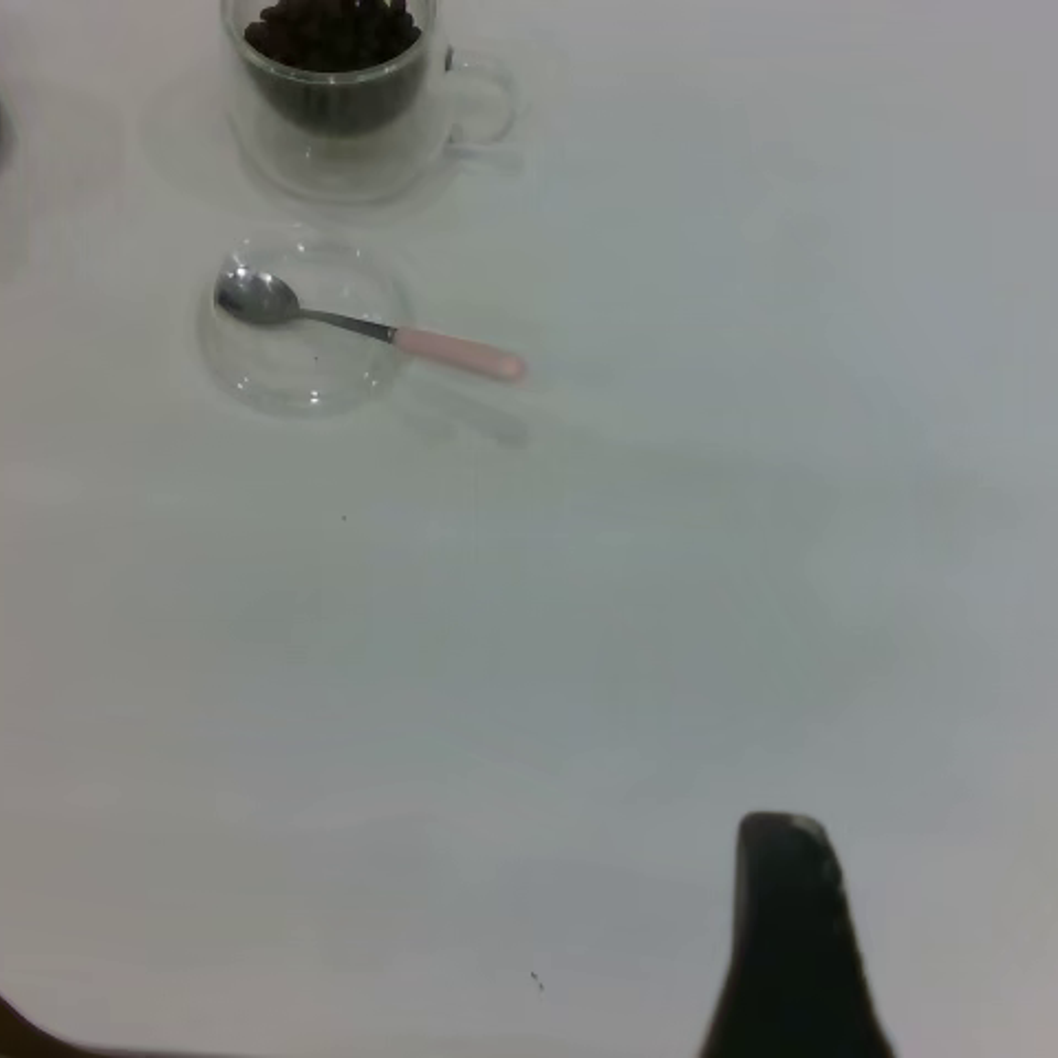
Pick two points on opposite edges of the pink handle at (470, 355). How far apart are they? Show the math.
Actual span ≈ 5.6 cm
Edges: (395, 335), (525, 370)
Span in the image = √((525 - 395)² + (370 - 335)²) = 135 px
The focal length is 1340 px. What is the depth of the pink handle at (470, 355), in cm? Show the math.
Distance = focal length · actual span / span in the image = 1340 · 5.6 / 135 = 55.6 cm
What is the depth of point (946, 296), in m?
0.585
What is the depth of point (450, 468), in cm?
53.1
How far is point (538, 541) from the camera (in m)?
0.518
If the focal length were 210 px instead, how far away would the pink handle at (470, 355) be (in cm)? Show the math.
Distance = focal length · actual span / span in the image = 210 · 5.6 / 135 = 8.7 cm
